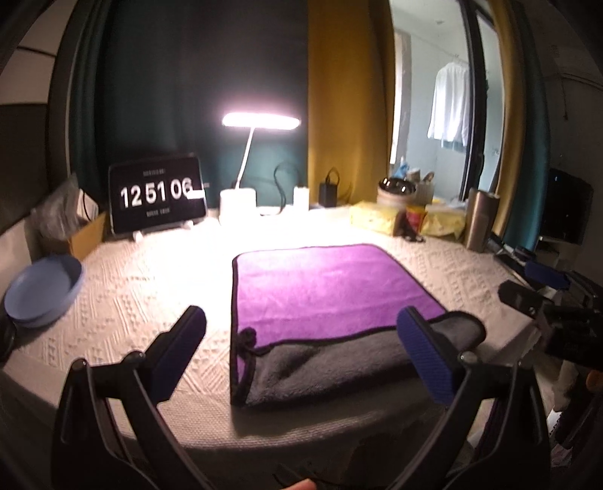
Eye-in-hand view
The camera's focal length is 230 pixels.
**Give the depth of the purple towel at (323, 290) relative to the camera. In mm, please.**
333 mm

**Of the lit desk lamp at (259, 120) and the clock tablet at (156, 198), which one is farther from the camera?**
the clock tablet

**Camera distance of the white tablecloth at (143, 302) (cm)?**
26.9 cm

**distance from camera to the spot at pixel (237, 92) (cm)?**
48.6 cm

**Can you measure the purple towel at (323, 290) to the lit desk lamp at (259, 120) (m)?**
0.335 m

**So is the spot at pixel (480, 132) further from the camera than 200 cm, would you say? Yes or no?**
no

